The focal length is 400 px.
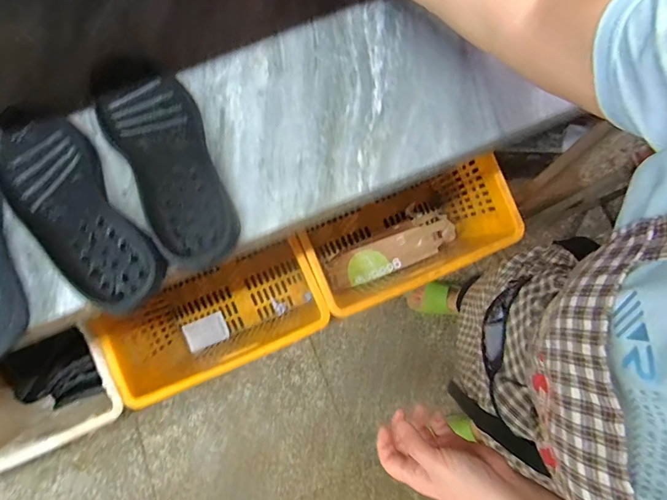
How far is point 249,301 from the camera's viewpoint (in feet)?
4.17

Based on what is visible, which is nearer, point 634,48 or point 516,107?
point 634,48

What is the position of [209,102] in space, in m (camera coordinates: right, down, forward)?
(-0.151, -0.179, 0.494)

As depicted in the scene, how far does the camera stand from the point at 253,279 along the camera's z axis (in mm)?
1264

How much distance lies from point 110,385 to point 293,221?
66.1cm

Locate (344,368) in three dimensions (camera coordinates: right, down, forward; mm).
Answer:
(37, 388, 1329)

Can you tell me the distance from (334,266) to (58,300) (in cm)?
82.2

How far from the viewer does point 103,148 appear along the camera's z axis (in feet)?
1.53

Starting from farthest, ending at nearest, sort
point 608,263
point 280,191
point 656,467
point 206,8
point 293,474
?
point 293,474, point 206,8, point 280,191, point 608,263, point 656,467

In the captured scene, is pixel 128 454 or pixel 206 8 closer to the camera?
pixel 206 8

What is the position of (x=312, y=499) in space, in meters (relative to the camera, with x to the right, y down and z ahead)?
(-0.065, 0.766, 1.242)

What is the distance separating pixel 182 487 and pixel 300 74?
4.320ft

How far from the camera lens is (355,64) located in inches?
19.66

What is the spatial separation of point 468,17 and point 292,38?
230 mm

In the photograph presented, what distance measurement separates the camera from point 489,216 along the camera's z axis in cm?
99.4

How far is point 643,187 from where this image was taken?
0.823 ft

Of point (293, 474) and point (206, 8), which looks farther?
point (293, 474)

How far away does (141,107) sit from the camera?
47.8 cm

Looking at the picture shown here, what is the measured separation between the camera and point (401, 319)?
1.36 m

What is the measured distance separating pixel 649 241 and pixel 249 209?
361 millimetres

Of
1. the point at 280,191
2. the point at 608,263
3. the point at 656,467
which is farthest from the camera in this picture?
the point at 280,191

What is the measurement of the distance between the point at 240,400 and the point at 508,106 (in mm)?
1178

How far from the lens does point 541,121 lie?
1.523ft
